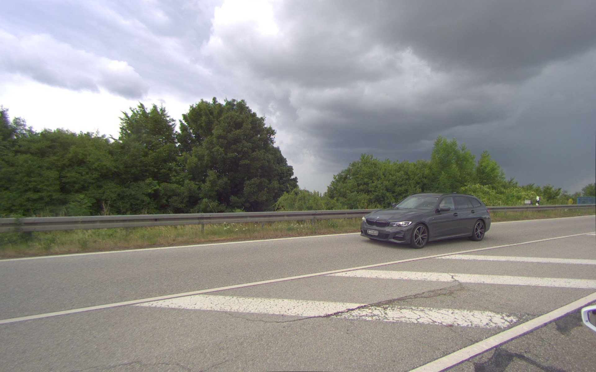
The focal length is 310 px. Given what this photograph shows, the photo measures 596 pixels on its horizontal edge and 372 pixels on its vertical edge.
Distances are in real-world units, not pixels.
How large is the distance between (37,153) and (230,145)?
9950 millimetres

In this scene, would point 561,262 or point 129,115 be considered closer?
point 561,262

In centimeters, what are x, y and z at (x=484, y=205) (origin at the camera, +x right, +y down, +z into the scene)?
(598, 56, 991)

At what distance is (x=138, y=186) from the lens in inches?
729

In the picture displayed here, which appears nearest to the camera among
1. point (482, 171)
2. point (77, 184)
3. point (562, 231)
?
point (562, 231)

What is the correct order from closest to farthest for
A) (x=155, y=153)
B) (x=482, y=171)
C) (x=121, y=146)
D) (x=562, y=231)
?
(x=562, y=231), (x=121, y=146), (x=155, y=153), (x=482, y=171)

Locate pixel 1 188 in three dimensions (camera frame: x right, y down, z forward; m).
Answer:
(-14.73, 0.00, 15.09)

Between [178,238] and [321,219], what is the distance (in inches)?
207

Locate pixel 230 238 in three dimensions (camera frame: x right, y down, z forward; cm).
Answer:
(-200, 138, 878)

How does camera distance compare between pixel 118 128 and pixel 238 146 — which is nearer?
pixel 238 146

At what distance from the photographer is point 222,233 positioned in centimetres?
894

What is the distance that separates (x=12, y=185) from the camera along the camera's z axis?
14021 mm

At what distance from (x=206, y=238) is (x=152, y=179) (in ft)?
38.0

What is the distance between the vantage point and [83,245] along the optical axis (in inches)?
279

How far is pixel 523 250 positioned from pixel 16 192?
1962 cm

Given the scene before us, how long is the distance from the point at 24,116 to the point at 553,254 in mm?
25768

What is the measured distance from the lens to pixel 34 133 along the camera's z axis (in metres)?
17.5

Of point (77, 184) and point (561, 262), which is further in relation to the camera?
point (77, 184)

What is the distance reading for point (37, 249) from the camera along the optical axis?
6.65 meters

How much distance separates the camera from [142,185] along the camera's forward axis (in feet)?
59.1

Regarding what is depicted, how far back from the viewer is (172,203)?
18497 mm

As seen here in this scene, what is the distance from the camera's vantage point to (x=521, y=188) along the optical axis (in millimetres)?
24704

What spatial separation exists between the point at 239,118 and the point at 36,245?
46.7ft
